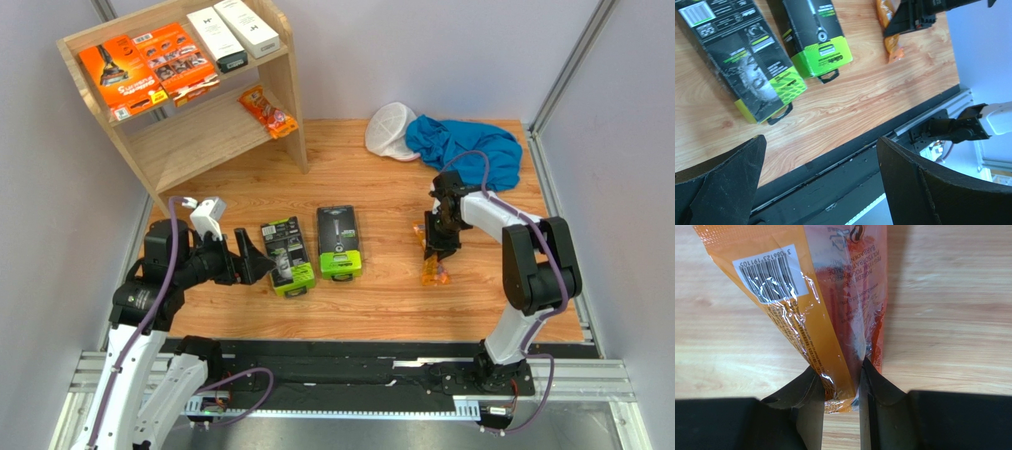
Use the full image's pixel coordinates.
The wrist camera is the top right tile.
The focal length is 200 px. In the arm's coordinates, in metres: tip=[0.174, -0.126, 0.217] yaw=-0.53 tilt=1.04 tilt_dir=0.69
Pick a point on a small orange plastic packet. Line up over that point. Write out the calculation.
Small orange plastic packet: pixel (893, 46)
Spot straight below the gripper: (755, 132)
Error right in the picture ≈ 0.327 m
Error up in the picture ≈ 0.218 m
Picture right, in the arm's axes = (cos(yaw), sin(yaw)) = (cos(-0.53), sin(-0.53)) = (0.863, -0.506)
Picture up, in the arm's axes = (-sin(yaw), cos(yaw)) = (0.506, 0.863)
Move = error right × picture right + error up × picture up = 0.327 × (0.863, -0.506) + 0.218 × (0.506, 0.863) = (0.393, 0.023) m
Target = tip + move = (0.174, -0.126) + (0.393, 0.023) = (0.567, -0.103) m
Distance to move = √(0.393² + 0.023²) = 0.394 m
Already lined up (within 0.02 m)? 0.394 ≥ 0.02, so no
